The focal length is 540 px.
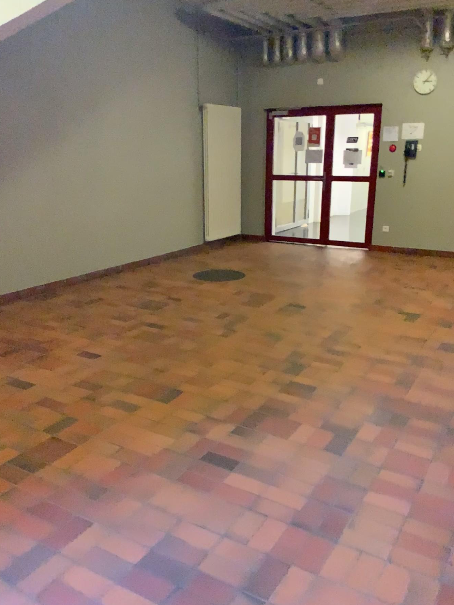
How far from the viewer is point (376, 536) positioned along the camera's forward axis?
2.20 meters

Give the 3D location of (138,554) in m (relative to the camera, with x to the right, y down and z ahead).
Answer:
(-0.34, 0.98, 2.10)

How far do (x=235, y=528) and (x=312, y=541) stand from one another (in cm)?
32

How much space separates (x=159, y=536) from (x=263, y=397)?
1.38 m

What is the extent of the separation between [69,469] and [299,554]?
3.93ft

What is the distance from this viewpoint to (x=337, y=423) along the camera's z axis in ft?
10.2

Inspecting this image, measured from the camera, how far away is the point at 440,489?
2496mm

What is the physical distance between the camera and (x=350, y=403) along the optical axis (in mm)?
3360

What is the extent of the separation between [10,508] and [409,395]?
2.39 m

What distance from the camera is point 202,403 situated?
3360mm

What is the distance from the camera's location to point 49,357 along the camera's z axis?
408 centimetres

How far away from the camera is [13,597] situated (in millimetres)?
1900

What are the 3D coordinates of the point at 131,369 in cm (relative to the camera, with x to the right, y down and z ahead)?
(-68, 48, 385)

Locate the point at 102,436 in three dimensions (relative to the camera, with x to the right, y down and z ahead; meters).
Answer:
(-0.68, 0.73, 2.96)

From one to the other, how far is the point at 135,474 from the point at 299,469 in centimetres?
80

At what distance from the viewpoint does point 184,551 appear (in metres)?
2.11

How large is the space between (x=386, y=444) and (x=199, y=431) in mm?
1011

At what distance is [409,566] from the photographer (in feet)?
6.70
